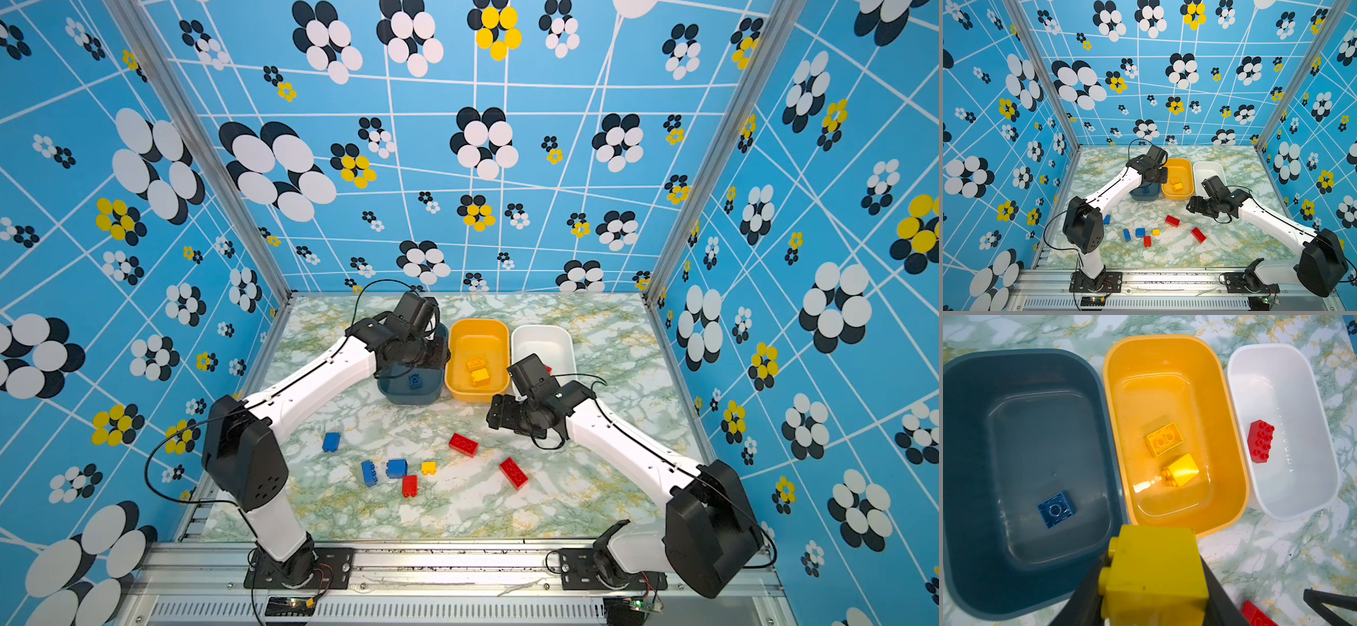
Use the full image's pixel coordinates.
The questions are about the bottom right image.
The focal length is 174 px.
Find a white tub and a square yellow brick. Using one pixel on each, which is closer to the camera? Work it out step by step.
White tub: pixel (1319, 422), depth ≈ 27.8 cm
Square yellow brick: pixel (1154, 565), depth ≈ 7.5 cm
Comparison: 7.5 < 27.8
Answer: square yellow brick
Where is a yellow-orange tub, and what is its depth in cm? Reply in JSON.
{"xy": [1236, 466], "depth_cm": 24.0}
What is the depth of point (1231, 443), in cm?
24.1
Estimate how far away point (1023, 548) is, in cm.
22.0
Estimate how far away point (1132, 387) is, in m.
0.275
